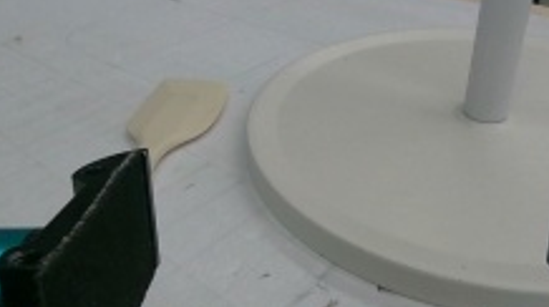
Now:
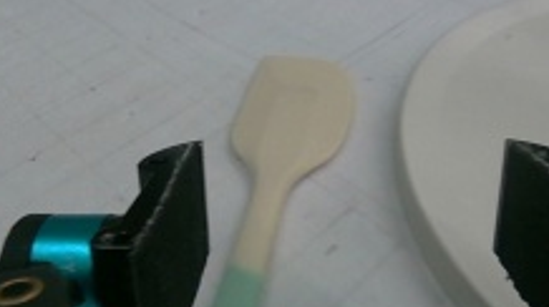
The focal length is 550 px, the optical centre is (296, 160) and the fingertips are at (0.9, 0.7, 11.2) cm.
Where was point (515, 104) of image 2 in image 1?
[340, 97]
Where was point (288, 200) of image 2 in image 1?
[162, 160]
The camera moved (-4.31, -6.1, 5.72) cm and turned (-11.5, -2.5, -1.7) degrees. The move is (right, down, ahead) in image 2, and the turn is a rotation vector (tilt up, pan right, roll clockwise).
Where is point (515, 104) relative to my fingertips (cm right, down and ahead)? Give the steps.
Match in image 1: (340, 97)
Lens distortion: small
Without the rotation = (340, 97) rotated by (11.5, 2.5, 1.7) degrees = (370, -18)
Shift in x = 370 − 515 = -145 px
Pixels from centre = 370 − 296 = 74 px
Depth = (focal length × move right − pixels from centre × move ahead) / shift = (550 × (-4.31) − 74 × 5.72) / (-145) = (-2370.5 − 423.28) / (-145) = -2793.78 / (-145) = 19.3 cm
Right of the camera = (x − centre x) × depth / focal length = (515 − 296) × 19.3 / 550 = 7.7 cm
Down from the camera = (y − centre y) × depth / focal length = (104 − 160) × 19.3 / 550 = -2.0 cm
From the fingertips = (right, down, depth) − fingertips = (7.7, -2.0, 19.3) − (0.9, 0.7, 11.2) = (6.8, -2.7, 8.1) cm
Between the fingers? no
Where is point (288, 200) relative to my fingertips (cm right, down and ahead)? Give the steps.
Match in image 1: (162, 160)
Lens distortion: small
Without the rotation = (162, 160) rotated by (11.5, 2.5, 1.7) degrees = (186, 45)
Shift in y = 45 − 200 = -155 px
Pixels from centre = 45 − 160 = -115 px
Depth = (focal length × move down − pixels from centre × move ahead) / shift = (550 × (-6.1) − (-115) × 5.72) / (-155) = (-3355 − (-657.8)) / (-155) = -2697.2 / (-155) = 17.4 cm
Right of the camera = (x − centre x) × depth / focal length = (288 − 296) × 17.4 / 550 = -0.3 cm
Down from the camera = (y − centre y) × depth / focal length = (200 − 160) × 17.4 / 550 = 1.3 cm
From the fingertips = (right, down, depth) − fingertips = (-0.3, 1.3, 17.4) − (0.9, 0.7, 11.2) = (-1.2, 0.6, 6.2) cm
Between the fingers? no
